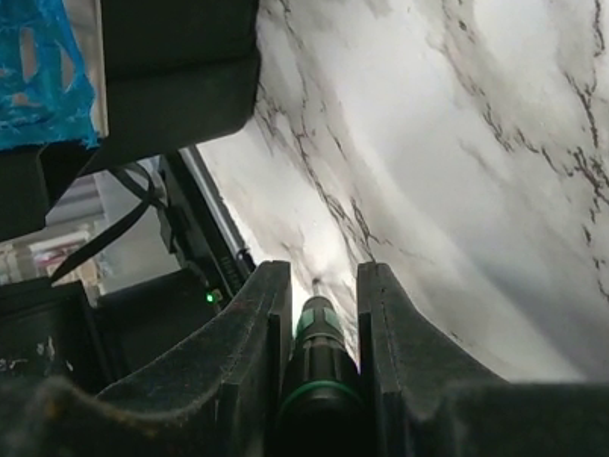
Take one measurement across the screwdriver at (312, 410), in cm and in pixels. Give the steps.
Actual span: about 1.3 cm
Edges: (279, 410), (364, 410)
Apparent span = 364 - 279 = 85 px
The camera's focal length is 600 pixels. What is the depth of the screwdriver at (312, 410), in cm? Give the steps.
Depth = focal length * actual span / apparent span = 600 * 1.3 / 85 = 9.2 cm
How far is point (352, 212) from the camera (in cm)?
19.9
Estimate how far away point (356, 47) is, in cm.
17.2
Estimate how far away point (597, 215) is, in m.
0.118
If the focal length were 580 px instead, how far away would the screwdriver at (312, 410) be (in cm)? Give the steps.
Depth = focal length * actual span / apparent span = 580 * 1.3 / 85 = 8.9 cm
